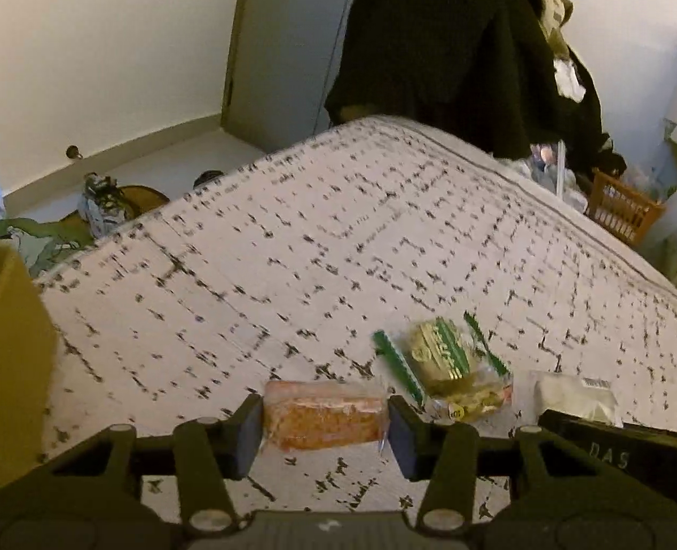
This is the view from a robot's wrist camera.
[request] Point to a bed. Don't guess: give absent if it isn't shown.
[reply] [331, 251]
